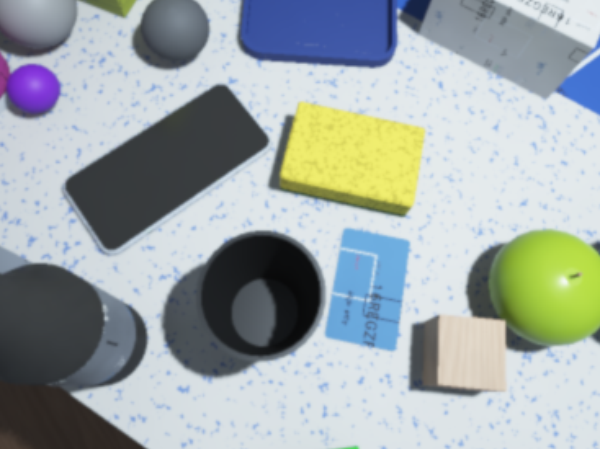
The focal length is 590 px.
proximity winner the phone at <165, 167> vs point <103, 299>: point <103, 299>
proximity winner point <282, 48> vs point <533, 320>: point <533, 320>
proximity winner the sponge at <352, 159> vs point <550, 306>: point <550, 306>
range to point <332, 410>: 43.7 cm
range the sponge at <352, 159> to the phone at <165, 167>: 14.8 cm
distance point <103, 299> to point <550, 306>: 27.8 cm
